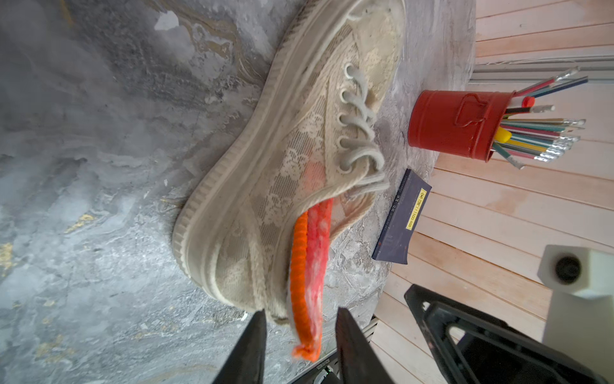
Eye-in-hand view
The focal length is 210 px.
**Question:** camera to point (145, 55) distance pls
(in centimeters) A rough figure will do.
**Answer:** 11 centimeters

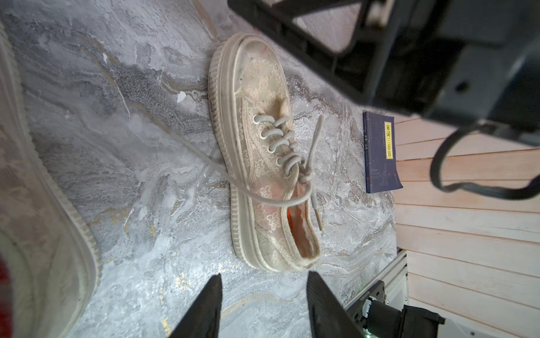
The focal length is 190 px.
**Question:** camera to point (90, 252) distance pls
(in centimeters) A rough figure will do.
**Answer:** 13 centimeters

